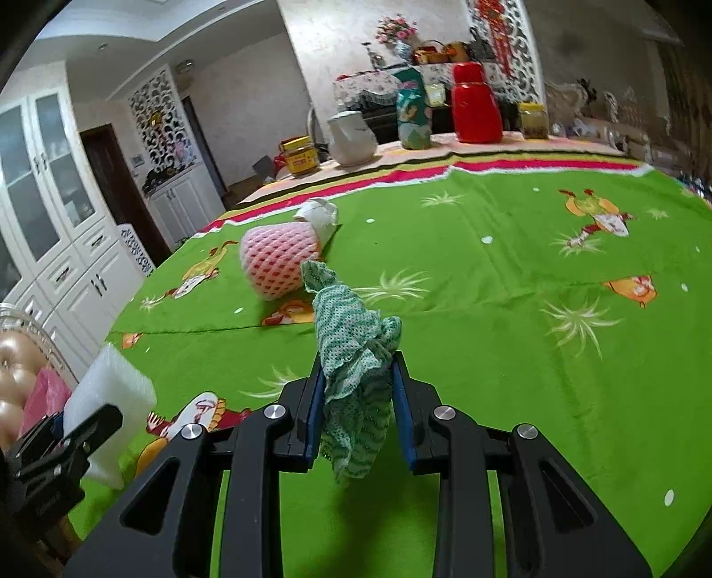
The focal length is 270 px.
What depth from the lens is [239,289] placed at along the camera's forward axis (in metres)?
0.313

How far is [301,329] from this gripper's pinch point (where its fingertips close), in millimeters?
111

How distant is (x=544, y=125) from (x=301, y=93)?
11.523ft

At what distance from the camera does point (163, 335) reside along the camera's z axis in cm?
28.3

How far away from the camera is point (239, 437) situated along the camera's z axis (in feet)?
0.209

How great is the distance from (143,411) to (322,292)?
6.21 inches

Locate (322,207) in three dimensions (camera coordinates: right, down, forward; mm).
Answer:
(-46, -111, 341)

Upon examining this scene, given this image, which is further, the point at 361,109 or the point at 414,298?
the point at 361,109

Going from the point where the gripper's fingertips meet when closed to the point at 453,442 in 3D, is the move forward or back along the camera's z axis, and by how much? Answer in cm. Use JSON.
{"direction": "back", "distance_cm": 6.6}

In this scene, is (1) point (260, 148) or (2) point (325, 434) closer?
(2) point (325, 434)

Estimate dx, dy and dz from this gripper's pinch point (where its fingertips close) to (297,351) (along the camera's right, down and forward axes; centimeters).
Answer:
(-5.0, 0.9, 8.1)

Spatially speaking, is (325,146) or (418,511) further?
(325,146)

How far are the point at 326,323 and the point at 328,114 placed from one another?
8.980 feet

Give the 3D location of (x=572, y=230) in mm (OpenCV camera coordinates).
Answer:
(241, -72, 235)

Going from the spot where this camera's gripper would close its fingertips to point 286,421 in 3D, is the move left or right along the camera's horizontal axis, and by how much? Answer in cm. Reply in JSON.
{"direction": "left", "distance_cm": 2.2}

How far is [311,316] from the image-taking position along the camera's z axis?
0.238m

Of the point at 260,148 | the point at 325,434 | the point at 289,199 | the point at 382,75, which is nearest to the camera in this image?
the point at 325,434

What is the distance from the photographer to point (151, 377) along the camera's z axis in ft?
0.742

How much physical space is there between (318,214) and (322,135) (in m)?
2.552

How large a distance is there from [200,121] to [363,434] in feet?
15.261

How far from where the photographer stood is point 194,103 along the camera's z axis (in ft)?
9.303

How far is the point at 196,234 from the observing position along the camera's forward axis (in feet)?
1.862

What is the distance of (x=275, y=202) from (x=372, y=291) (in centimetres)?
43.5

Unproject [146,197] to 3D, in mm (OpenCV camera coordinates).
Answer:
(-2611, -1187, 2475)

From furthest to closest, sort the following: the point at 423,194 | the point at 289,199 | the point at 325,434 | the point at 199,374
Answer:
the point at 289,199 → the point at 423,194 → the point at 199,374 → the point at 325,434

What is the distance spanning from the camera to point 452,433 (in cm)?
6.6

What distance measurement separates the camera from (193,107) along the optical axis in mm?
2885
